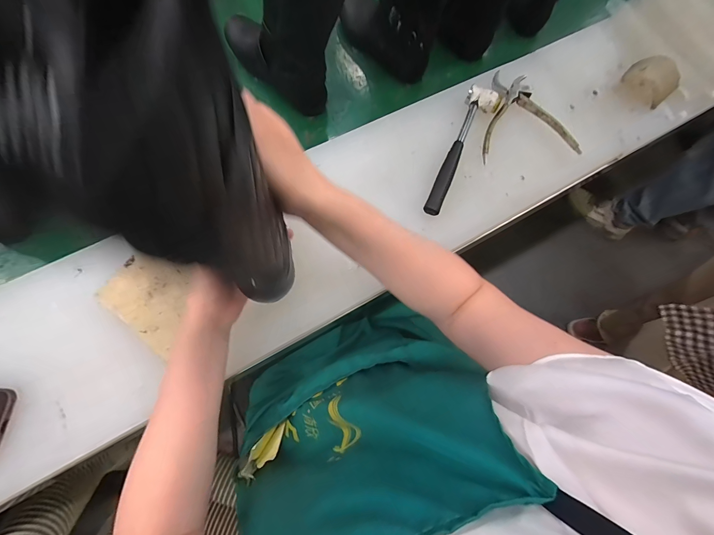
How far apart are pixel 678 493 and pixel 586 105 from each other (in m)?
0.600

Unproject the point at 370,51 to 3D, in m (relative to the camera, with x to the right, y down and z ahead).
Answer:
(0.025, -0.401, 0.593)

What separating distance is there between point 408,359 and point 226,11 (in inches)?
28.16

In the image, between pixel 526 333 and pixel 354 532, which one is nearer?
pixel 354 532

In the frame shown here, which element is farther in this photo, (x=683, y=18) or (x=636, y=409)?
(x=683, y=18)

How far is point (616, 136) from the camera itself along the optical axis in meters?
0.539

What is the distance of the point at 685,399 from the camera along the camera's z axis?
0.601 feet

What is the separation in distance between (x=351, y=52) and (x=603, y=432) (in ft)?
2.293

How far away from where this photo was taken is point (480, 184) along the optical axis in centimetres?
49.1

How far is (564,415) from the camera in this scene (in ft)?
0.765

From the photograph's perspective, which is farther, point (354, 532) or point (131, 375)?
point (131, 375)

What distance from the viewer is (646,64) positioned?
0.537 m

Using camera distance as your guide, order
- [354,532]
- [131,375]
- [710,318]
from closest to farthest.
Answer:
[354,532] → [131,375] → [710,318]

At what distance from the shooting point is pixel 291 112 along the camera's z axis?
1.829 ft

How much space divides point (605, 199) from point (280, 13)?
3.933 ft

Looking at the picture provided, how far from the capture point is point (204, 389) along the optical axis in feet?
1.055

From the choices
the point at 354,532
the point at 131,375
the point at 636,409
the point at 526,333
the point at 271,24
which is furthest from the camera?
the point at 271,24

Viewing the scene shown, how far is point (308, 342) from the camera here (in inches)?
18.97

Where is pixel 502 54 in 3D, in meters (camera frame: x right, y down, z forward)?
(0.299, -0.438, 0.657)

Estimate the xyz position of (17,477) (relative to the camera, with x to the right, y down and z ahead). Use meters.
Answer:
(-0.376, 0.233, 0.352)

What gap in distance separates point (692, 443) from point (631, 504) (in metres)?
0.048

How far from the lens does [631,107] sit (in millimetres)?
551

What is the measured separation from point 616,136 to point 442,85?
0.319 m
